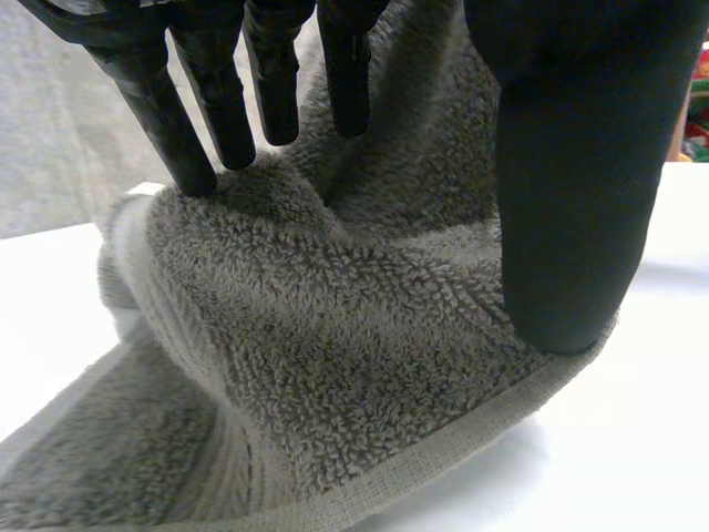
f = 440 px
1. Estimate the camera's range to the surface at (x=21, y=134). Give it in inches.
20.2 in from the camera.
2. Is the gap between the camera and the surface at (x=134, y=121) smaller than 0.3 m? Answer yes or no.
No
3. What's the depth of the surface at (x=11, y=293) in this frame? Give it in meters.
It's roughly 0.404 m from the lens.
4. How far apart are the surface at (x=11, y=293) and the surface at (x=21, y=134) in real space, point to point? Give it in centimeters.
It's about 22.6 cm.
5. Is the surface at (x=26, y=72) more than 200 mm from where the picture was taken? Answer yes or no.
Yes
